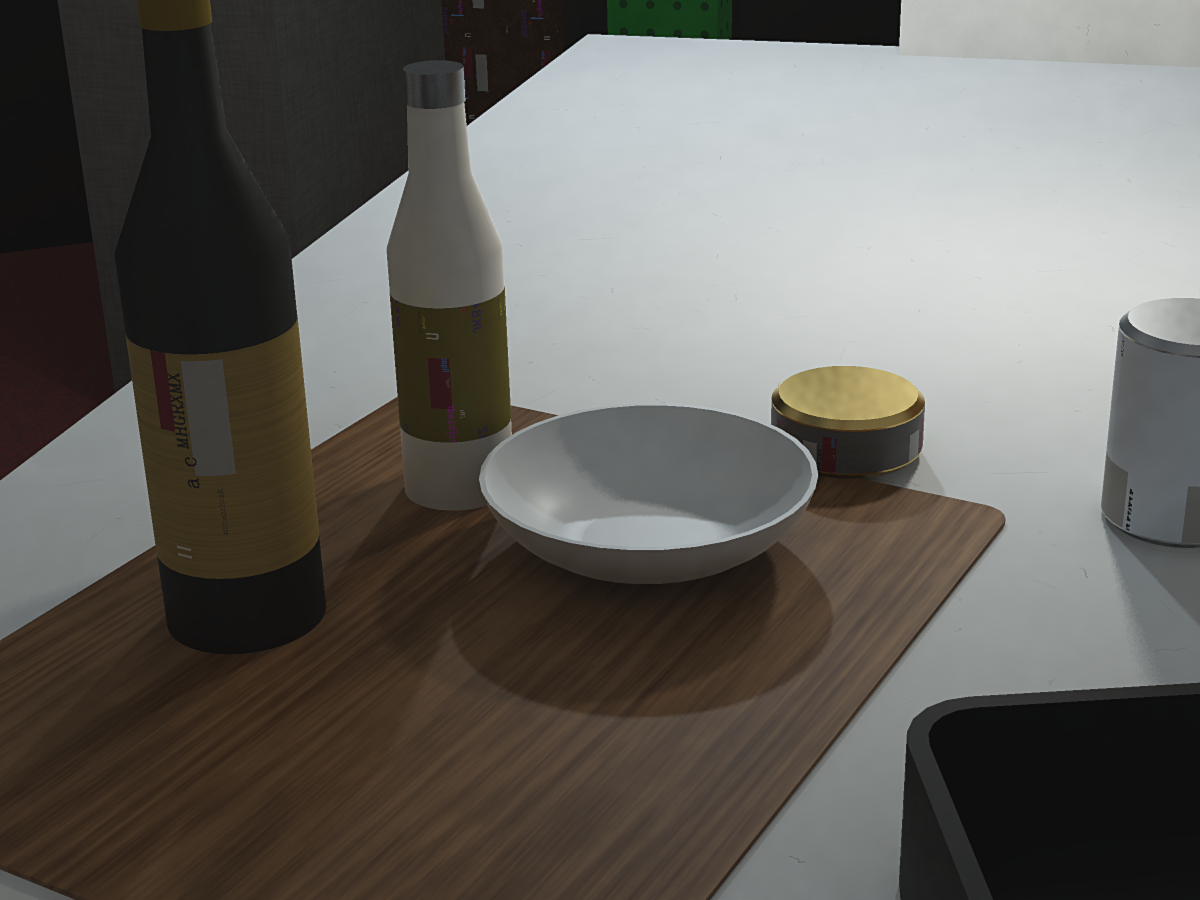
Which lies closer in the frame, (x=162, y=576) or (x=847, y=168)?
(x=162, y=576)

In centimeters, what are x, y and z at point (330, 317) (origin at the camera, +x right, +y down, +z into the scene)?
(-18.4, -9.0, 126.8)

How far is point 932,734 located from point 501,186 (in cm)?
93.6

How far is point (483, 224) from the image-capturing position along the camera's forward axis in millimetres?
942

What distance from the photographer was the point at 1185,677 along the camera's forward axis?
828 millimetres

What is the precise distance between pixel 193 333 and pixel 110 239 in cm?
209.2

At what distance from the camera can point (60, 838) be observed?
73.7cm

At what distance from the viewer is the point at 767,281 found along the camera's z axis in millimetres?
1311

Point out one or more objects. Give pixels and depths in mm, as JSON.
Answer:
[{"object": "can", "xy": [852, 419], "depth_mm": 1000}, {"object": "bowl", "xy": [648, 490], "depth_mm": 992}]

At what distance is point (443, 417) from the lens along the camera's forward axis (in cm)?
96.8

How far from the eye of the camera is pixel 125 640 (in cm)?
87.6

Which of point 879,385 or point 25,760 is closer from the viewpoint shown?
point 25,760

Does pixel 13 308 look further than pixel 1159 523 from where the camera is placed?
Yes

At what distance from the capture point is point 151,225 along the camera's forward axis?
30.96 inches

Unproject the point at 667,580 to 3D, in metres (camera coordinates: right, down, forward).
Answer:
(0.032, 0.062, 0.881)

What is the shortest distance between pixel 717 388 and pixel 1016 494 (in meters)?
0.216

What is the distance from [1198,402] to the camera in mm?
900

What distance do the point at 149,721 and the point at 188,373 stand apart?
0.153 meters
